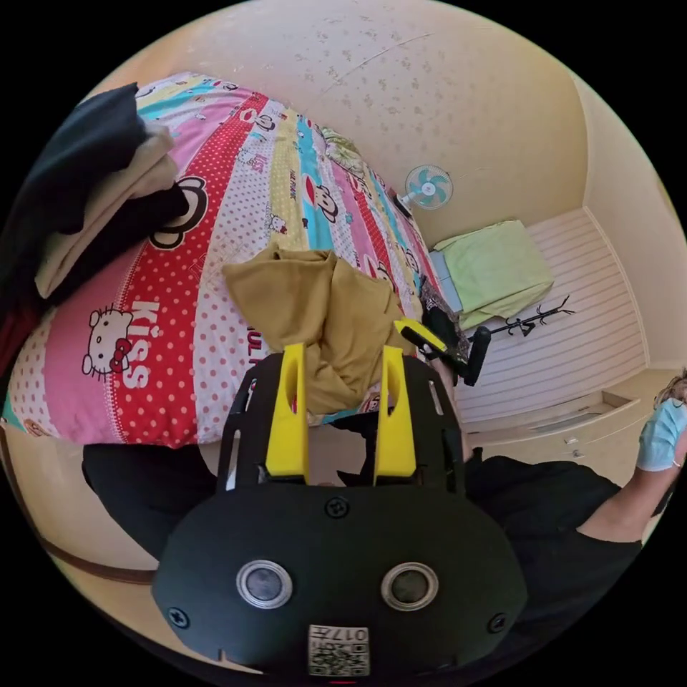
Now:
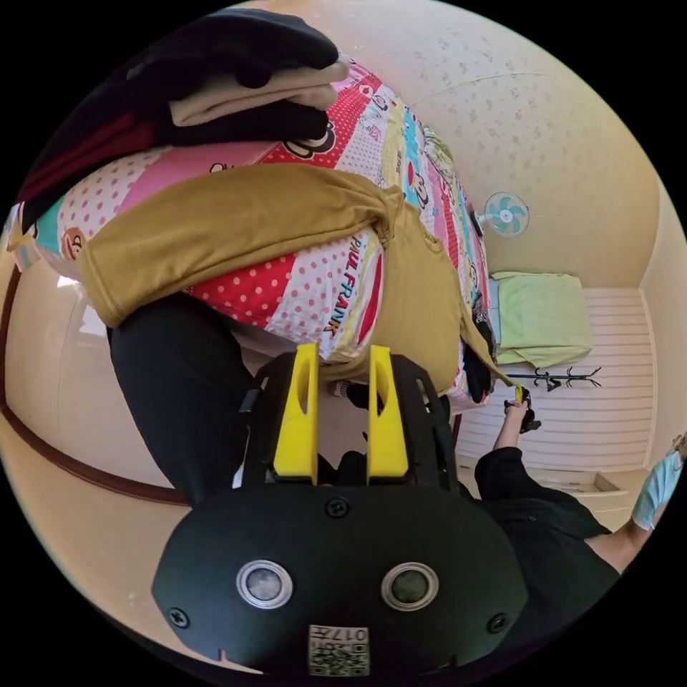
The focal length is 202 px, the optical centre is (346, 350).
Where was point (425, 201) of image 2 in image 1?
[334, 213]
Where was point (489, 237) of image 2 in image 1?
[419, 213]
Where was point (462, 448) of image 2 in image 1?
[462, 418]
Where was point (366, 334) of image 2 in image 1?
hidden
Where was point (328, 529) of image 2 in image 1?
on the gripper
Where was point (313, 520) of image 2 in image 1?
on the gripper
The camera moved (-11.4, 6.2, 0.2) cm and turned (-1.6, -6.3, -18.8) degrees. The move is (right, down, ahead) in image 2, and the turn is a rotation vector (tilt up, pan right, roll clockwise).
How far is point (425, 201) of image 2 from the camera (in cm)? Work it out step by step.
In image 1: (334, 213)
Lens distortion: too large to triangulate
Depth by eye ≈ 63.0 cm
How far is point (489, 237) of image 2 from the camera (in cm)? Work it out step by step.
In image 1: (419, 213)
Lens distortion: too large to triangulate
Depth by eye ≈ 164.2 cm
